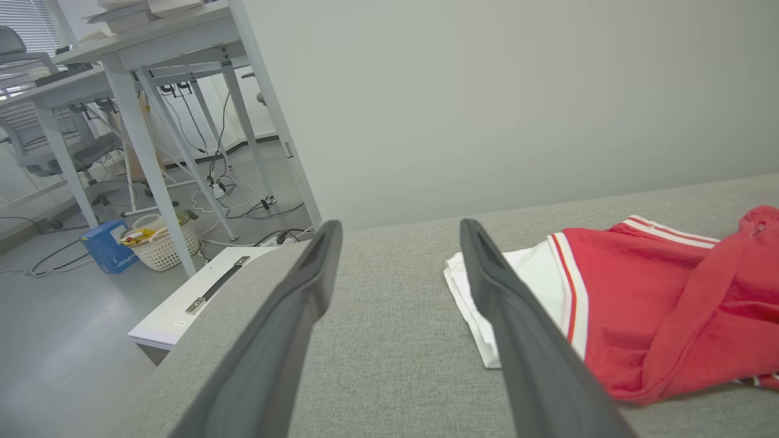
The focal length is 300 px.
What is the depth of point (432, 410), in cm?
20.2
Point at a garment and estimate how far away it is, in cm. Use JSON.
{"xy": [664, 314], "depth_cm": 20.9}
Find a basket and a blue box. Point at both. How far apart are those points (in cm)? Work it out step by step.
Basket: pixel (155, 250), depth ≈ 108.4 cm
Blue box: pixel (114, 256), depth ≈ 118.4 cm
Offset in the image plane ≈ 26.3 cm
Depth offset = 118.4 - 108.4 = 10.0 cm
Total distance = sqrt(offset in the image plane^2 + depth offset^2) = sqrt(26.3^2 + 10.0^2) = 28.1 cm
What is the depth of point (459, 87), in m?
0.520
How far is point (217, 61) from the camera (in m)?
1.188
